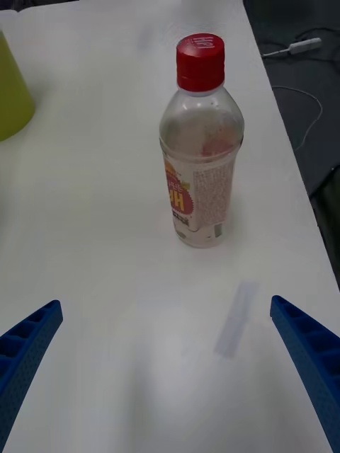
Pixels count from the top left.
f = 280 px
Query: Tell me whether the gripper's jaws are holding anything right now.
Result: No, the blue jaws are open with nothing between their tips.
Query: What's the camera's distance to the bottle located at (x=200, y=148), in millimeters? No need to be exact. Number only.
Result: 204
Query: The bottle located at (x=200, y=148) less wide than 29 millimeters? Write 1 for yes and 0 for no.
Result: 0
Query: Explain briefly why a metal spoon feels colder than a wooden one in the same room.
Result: Metal conducts heat away from your hand faster than wood does, so it feels colder even at the same temperature.
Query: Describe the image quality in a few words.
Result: Slightly soft and grainy
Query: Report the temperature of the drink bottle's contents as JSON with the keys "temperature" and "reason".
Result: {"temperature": null, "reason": "A photo can't show how warm or cold the contents are."}
